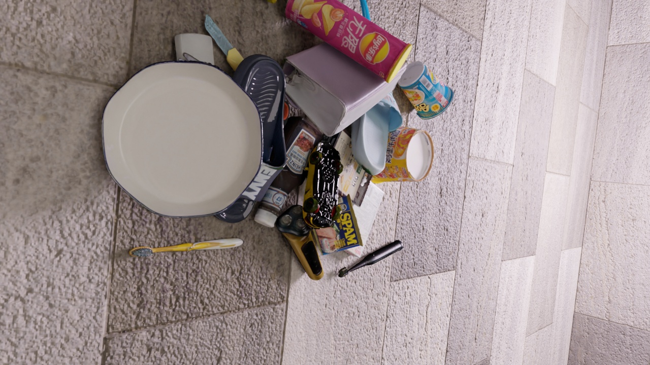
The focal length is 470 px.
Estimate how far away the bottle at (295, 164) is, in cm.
81.0
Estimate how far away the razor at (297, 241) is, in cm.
85.2
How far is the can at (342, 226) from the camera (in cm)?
88.1
